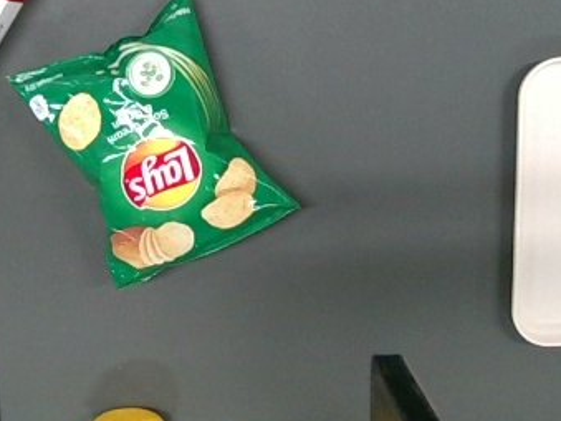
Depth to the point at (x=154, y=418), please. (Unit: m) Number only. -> 0.593
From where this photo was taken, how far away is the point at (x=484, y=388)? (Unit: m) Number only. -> 0.627
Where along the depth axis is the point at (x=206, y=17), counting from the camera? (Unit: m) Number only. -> 0.515
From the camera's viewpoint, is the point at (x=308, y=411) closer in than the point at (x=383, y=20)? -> No.
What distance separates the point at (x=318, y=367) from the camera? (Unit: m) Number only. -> 0.607
